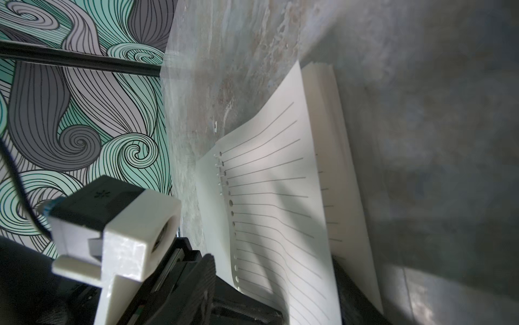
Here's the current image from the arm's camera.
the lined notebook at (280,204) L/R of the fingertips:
right
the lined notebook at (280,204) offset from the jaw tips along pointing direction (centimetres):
4
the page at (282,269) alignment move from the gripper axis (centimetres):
1 to the right; 4 down
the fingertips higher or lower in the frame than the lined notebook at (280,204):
lower
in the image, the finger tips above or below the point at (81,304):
above
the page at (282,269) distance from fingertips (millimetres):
47
